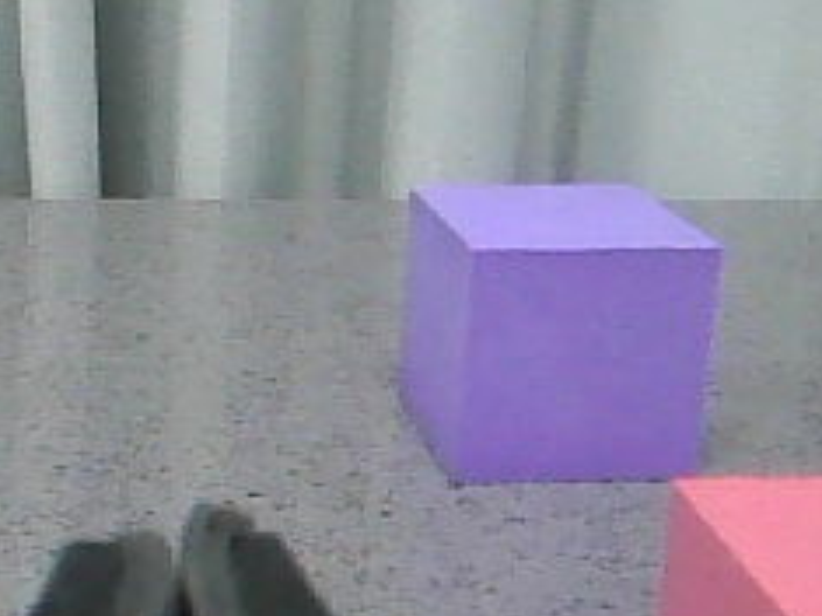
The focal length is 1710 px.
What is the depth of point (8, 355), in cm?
49.8
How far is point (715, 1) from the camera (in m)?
0.677
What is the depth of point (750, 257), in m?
0.610
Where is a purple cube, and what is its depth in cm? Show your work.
Location: (557, 295)
Edges: (407, 334), (711, 334)
Size in pixels = 711 - 407 = 304 px
True size ≈ 7.6 cm
Depth = focal length · true size / size in pixels = 1710 · 7.6 / 304 = 42.8 cm
